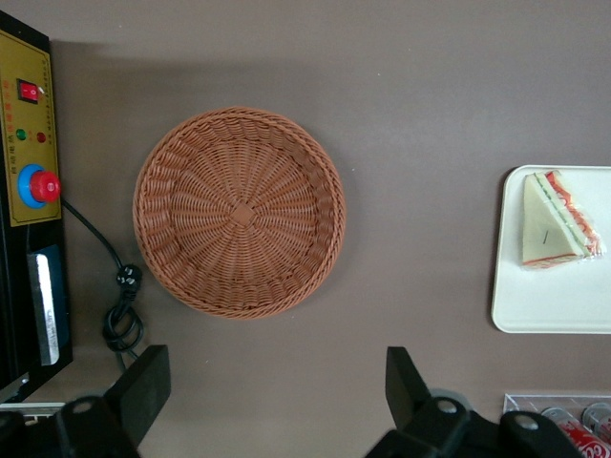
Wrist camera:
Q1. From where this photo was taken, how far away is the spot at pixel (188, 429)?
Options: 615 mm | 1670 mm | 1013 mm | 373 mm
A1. 615 mm

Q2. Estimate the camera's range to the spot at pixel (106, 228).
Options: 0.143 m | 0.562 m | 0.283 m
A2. 0.562 m

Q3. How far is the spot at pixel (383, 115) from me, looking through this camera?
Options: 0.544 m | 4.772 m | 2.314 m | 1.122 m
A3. 0.544 m

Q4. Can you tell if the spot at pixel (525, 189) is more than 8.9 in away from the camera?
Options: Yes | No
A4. Yes

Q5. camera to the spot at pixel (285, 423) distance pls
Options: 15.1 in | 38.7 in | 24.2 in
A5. 24.2 in

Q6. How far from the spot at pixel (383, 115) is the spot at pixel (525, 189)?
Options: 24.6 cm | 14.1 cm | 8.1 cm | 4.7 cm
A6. 24.6 cm

